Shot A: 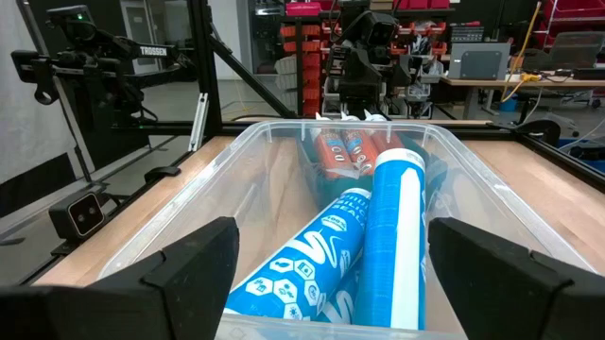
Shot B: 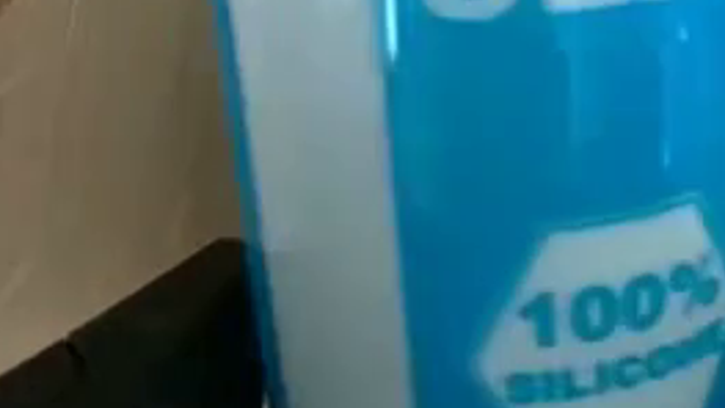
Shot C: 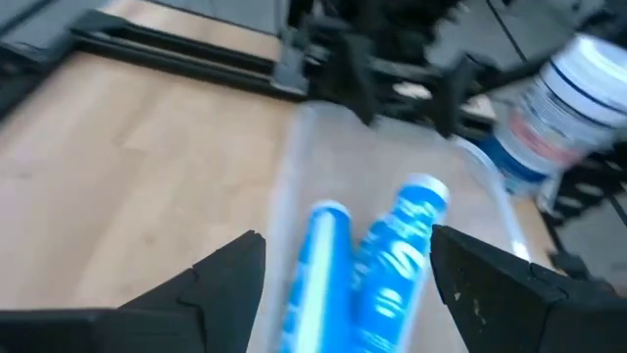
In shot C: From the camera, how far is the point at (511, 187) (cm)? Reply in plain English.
The camera is separated from the point at (511, 187) by 48.5cm.

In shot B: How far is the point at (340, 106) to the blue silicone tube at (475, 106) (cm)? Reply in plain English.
A string stretched from the point at (340, 106) to the blue silicone tube at (475, 106) would measure 1.0cm.

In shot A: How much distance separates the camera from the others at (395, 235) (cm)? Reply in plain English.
The others at (395, 235) is at a depth of 20.9cm.

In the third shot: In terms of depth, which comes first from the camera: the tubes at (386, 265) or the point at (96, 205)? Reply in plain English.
Measured from the camera, the closer of the tubes at (386, 265) and the point at (96, 205) is the tubes at (386, 265).

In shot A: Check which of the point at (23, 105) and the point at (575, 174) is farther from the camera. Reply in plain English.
Seen from the camera, of the point at (23, 105) and the point at (575, 174) the further one is the point at (23, 105).

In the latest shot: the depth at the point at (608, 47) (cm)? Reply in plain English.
The range from the camera to the point at (608, 47) is 40.0cm.

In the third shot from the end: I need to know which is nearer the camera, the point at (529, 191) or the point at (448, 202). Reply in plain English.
Between the point at (529, 191) and the point at (448, 202), the lens is nearest to the point at (448, 202).

